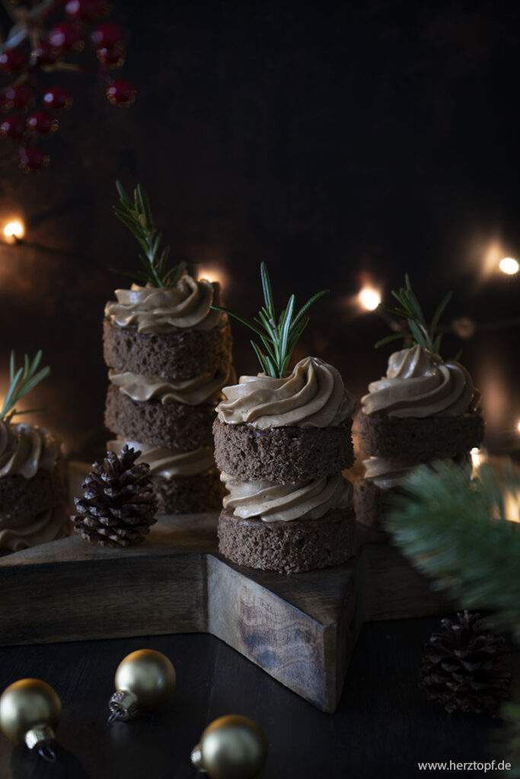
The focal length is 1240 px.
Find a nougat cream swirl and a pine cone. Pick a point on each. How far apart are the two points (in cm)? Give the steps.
Nougat cream swirl: at (288, 399), depth ≈ 52.9 cm
Pine cone: at (116, 500), depth ≈ 56.8 cm
Gap in the image plane ≈ 9.1 cm
Depth gap = 56.8 - 52.9 = 3.9 cm
Straight-line distance = √(gap in the image plane² + depth gap²) = √(9.1² + 3.9²) = 9.9 cm
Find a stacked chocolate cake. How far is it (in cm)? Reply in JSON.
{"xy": [169, 386], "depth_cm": 60.0}
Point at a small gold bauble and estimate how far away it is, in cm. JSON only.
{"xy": [141, 682], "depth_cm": 48.7}
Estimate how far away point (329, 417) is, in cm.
53.2
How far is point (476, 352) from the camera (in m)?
0.681
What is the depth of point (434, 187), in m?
0.663
